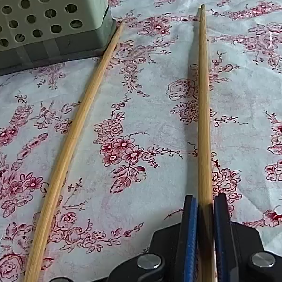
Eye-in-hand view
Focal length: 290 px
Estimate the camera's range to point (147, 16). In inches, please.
About 10.4 inches from the camera.
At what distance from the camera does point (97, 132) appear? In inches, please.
Estimated at 7.0 inches.
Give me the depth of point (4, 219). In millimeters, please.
About 152 millimeters from the camera.
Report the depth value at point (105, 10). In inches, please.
Looks like 9.2 inches.
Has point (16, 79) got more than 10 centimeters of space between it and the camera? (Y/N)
Y
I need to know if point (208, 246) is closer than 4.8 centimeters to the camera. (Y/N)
N
